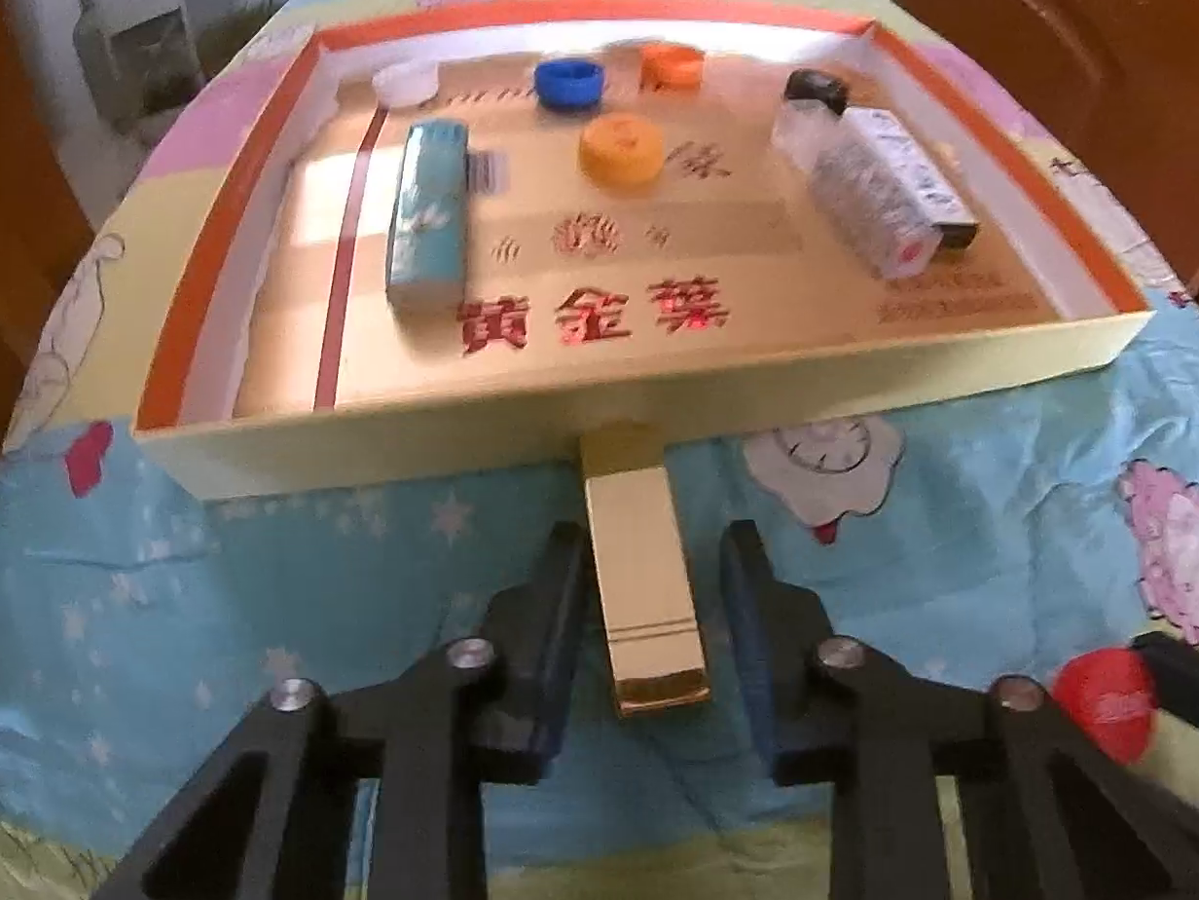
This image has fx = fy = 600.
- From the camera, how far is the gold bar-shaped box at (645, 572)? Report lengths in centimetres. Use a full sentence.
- The gold bar-shaped box at (645, 572) sits 11.1 cm from the camera.
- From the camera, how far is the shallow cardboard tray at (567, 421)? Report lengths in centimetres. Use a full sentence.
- The shallow cardboard tray at (567, 421) sits 12.3 cm from the camera.
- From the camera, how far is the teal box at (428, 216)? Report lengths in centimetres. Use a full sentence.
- The teal box at (428, 216) sits 16.3 cm from the camera.
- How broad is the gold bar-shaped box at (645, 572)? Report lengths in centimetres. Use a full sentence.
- To fit around the gold bar-shaped box at (645, 572), the fingers should spread 1.8 cm.
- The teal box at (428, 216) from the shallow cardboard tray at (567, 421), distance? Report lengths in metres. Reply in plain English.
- Straight-line distance, the teal box at (428, 216) to the shallow cardboard tray at (567, 421): 0.086 m.
